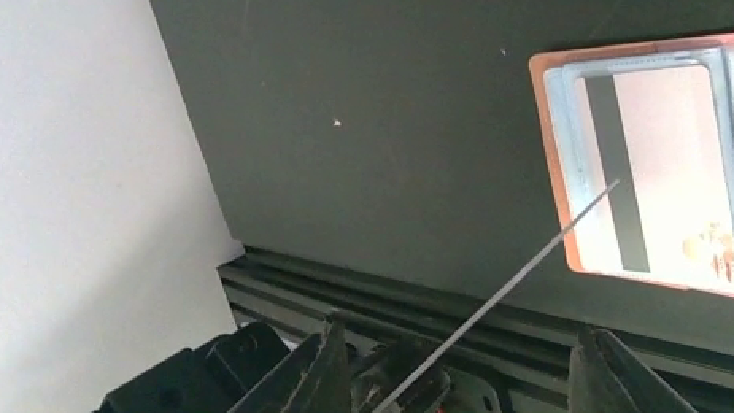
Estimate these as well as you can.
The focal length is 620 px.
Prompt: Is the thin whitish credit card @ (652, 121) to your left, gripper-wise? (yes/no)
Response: no

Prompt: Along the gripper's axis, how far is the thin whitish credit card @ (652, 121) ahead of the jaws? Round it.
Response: roughly 14 centimetres

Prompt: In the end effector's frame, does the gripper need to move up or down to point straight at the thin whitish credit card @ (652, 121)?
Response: down

